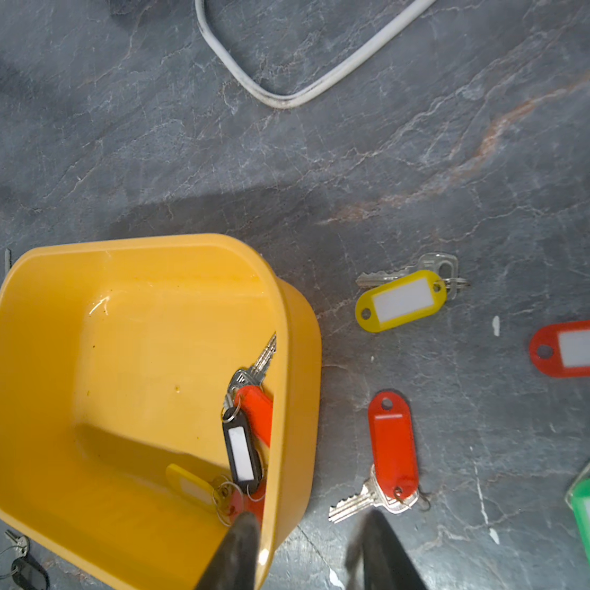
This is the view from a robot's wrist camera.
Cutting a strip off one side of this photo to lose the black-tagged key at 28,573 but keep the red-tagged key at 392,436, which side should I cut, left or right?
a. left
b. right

a. left

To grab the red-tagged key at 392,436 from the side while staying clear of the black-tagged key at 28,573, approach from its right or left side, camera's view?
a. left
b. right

b. right

